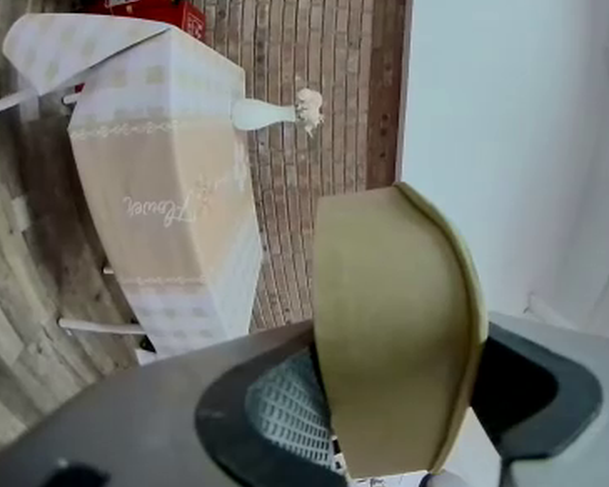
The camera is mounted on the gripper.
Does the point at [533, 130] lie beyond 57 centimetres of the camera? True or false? true
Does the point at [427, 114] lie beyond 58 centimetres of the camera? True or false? true
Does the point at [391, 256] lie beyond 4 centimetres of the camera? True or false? true
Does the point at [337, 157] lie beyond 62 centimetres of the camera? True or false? true
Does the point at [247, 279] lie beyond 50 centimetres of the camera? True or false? true
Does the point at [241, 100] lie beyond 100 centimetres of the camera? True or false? false
